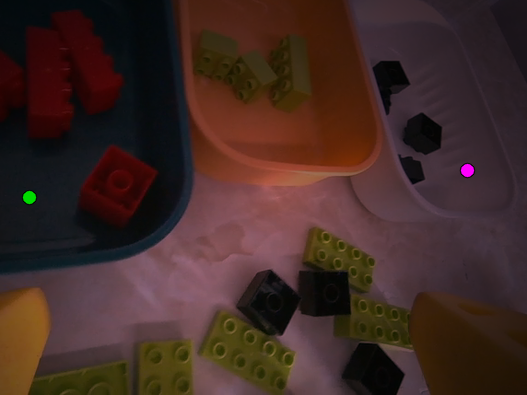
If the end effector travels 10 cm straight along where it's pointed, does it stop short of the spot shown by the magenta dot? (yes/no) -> yes
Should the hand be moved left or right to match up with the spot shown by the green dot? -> left
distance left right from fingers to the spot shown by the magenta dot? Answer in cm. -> right by 25.2 cm
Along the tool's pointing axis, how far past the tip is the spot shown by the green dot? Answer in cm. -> 12.6 cm
